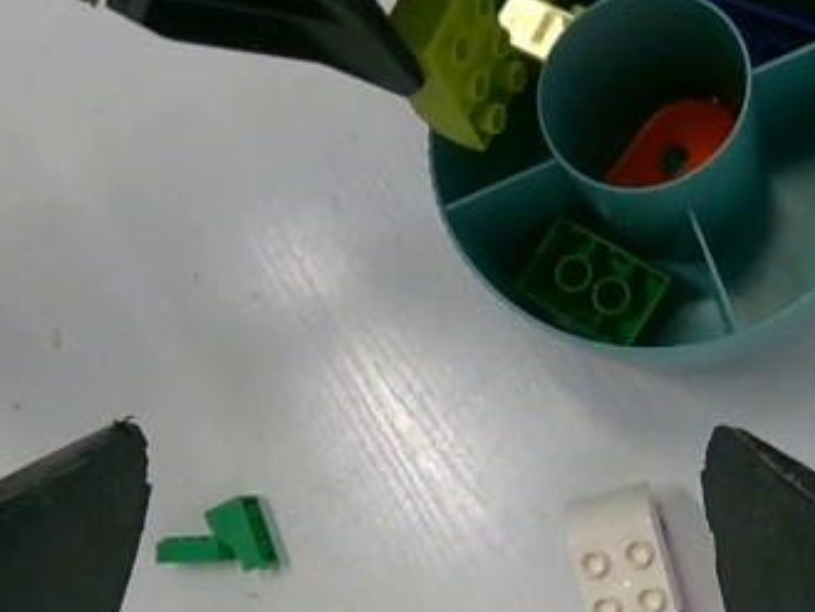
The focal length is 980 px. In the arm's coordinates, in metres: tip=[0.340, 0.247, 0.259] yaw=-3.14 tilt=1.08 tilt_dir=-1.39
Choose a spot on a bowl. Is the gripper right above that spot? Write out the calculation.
Bowl: at (808, 221)
Where the gripper would land: (641, 481)
Gap right in the picture ≈ 0.063 m
Gap up in the picture ≈ 0.094 m
Picture right, in the arm's axes = (cos(yaw), sin(yaw)) = (cos(-3.14), sin(-3.14)) = (-1.000, -0.002)
Picture up, in the arm's axes = (-sin(yaw), cos(yaw)) = (0.002, -1.000)
Move = gap right × picture right + gap up × picture up = 0.063 × (-1.000, -0.002) + 0.094 × (0.002, -1.000) = (-0.063, -0.094) m
Target = tip + move = (0.340, 0.247) + (-0.063, -0.094) = (0.277, 0.153) m
Length of the move = √((-0.063)² + (-0.094)²) = 0.113 m
Lined up (within 0.02 m)? 0.113 ≥ 0.02, so no
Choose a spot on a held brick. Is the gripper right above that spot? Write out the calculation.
Held brick: at (461, 45)
Where the gripper would land: (641, 481)
Gap right in the picture ≈ -0.030 m
Gap up in the picture ≈ 0.121 m
Picture right, in the arm's axes = (cos(yaw), sin(yaw)) = (cos(-3.14), sin(-3.14)) = (-1.000, -0.002)
Picture up, in the arm's axes = (-sin(yaw), cos(yaw)) = (0.002, -1.000)
Move = gap right × picture right + gap up × picture up = -0.030 × (-1.000, -0.002) + 0.121 × (0.002, -1.000) = (0.030, -0.121) m
Target = tip + move = (0.340, 0.247) + (0.030, -0.121) = (0.370, 0.126) m
Length of the move = √(0.030² + (-0.121)²) = 0.125 m
Lined up (within 0.02 m)? 0.125 ≥ 0.02, so no
